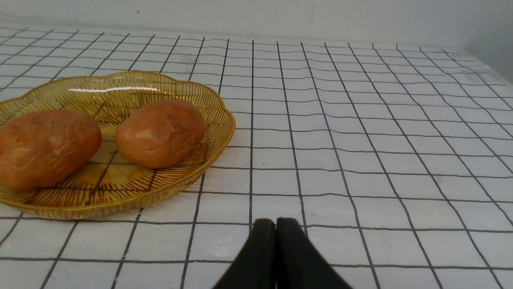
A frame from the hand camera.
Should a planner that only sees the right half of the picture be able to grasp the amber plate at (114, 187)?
No
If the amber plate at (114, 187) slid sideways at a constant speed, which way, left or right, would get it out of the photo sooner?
Left
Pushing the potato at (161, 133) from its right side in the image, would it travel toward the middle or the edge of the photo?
The edge
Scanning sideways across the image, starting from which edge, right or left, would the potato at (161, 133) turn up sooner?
Left
